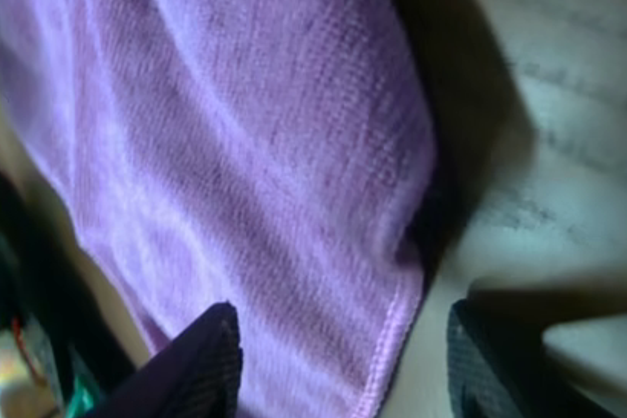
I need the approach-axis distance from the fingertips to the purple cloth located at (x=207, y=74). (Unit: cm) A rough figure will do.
About 4 centimeters along the axis.

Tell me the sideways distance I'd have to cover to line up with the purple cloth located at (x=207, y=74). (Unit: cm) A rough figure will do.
That's 3 centimeters to the left.

